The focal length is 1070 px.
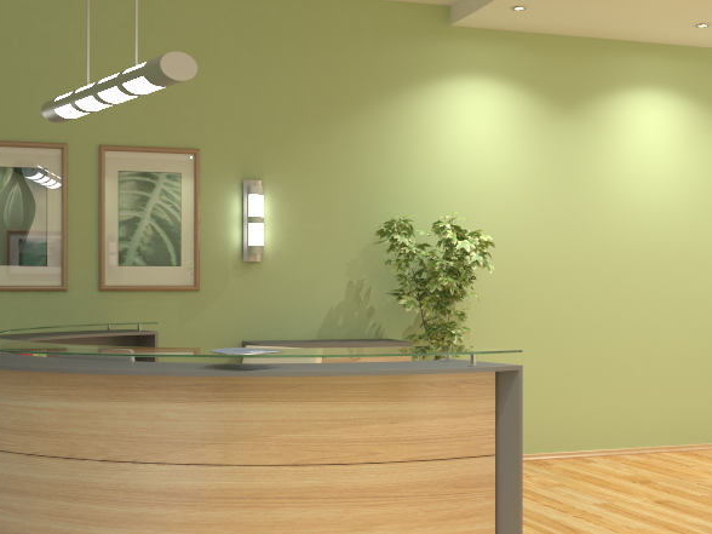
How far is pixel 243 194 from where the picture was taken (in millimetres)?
7617

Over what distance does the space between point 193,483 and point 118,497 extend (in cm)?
30

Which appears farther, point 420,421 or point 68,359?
point 68,359

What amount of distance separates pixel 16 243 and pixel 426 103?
318cm

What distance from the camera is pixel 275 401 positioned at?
3.91 m

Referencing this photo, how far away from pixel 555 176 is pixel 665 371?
1.88 m

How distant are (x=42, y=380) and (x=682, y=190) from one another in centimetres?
633

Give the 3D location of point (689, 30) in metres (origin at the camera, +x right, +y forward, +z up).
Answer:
(2.59, 8.46, 1.83)

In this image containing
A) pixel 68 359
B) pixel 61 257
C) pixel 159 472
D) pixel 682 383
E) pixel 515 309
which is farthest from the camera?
pixel 682 383

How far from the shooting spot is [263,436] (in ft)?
12.8

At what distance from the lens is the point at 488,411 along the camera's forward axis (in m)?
4.15

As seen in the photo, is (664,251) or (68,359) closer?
(68,359)

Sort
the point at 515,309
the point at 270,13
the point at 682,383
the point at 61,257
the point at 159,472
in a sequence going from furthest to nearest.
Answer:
1. the point at 682,383
2. the point at 515,309
3. the point at 270,13
4. the point at 61,257
5. the point at 159,472

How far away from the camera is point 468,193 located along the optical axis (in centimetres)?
827

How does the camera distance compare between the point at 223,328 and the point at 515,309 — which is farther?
the point at 515,309

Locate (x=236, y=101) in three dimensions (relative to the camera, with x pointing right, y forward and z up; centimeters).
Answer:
(-85, 763, 118)

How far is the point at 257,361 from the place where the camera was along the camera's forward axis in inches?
227

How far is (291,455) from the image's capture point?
391 centimetres

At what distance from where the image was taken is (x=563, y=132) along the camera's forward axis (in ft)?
28.1

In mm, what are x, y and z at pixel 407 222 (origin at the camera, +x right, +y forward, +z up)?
(373, 7843, 325)

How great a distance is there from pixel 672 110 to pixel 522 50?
145cm

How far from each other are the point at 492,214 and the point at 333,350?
4451 mm

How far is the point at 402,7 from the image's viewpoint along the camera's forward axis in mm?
8099
